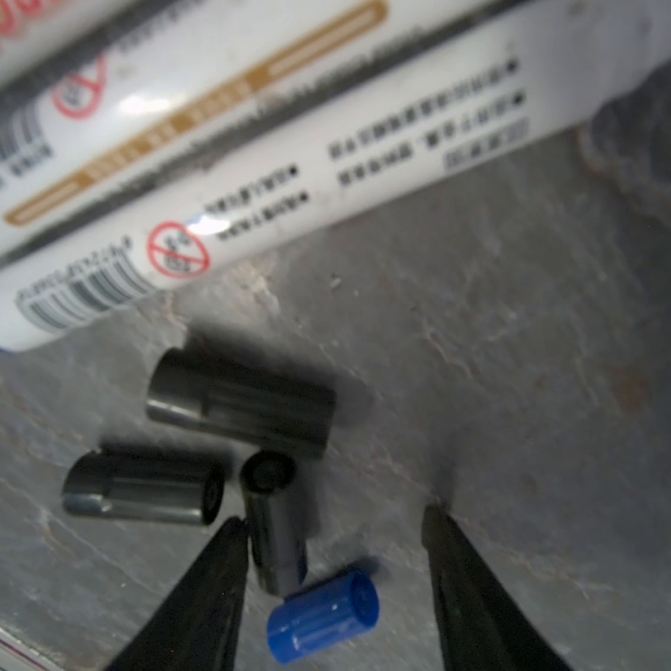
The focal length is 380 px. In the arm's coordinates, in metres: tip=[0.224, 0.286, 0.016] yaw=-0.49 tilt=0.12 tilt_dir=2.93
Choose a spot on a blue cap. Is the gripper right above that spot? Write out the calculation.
Blue cap: at (322, 615)
Where the gripper would land: (335, 519)
Error right in the image ≈ -0.002 m
Error up in the image ≈ -0.022 m
Image right, in the arm's axes = (cos(yaw), sin(yaw)) = (cos(-0.49), sin(-0.49)) = (0.882, -0.471)
Image up, in the arm's axes = (-sin(yaw), cos(yaw)) = (0.471, 0.882)
Move = error right · image right + error up · image up = -0.002 · (0.882, -0.471) + (-0.022) · (0.471, 0.882) = (-0.012, -0.018) m
Target = tip + move = (0.224, 0.286) + (-0.012, -0.018) = (0.212, 0.268) m
Length of the move = √((-0.012)² + (-0.018)²) = 0.022 m
Lined up (within 0.02 m)? 0.022 ≥ 0.02, so no
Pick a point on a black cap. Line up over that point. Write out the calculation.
Black cap: at (273, 523)
Where the gripper would land: (335, 519)
Error right in the image ≈ -0.014 m
Error up in the image ≈ 0.011 m
Image right, in the arm's axes = (cos(yaw), sin(yaw)) = (cos(-0.49), sin(-0.49)) = (0.882, -0.471)
Image up, in the arm's axes = (-sin(yaw), cos(yaw)) = (0.471, 0.882)
Move = error right · image right + error up · image up = -0.014 · (0.882, -0.471) + 0.011 · (0.471, 0.882) = (-0.007, 0.016) m
Target = tip + move = (0.224, 0.286) + (-0.007, 0.016) = (0.217, 0.302) m
Length of the move = √((-0.007)² + 0.016²) = 0.017 m
Lined up before moving (within 0.02 m)? 0.017 < 0.02, so yes
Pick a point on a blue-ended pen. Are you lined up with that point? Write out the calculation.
Blue-ended pen: at (258, 192)
Where the gripper would land: (335, 519)
Error right in the image ≈ -0.009 m
Error up in the image ≈ 0.080 m
Image right, in the arm's axes = (cos(yaw), sin(yaw)) = (cos(-0.49), sin(-0.49)) = (0.882, -0.471)
Image up, in the arm's axes = (-sin(yaw), cos(yaw)) = (0.471, 0.882)
Move = error right · image right + error up · image up = -0.009 · (0.882, -0.471) + 0.080 · (0.471, 0.882) = (0.030, 0.075) m
Target = tip + move = (0.224, 0.286) + (0.030, 0.075) = (0.254, 0.361) m
Length of the move = √(0.030² + 0.075²) = 0.081 m
Lined up (within 0.02 m)? 0.081 ≥ 0.02, so no
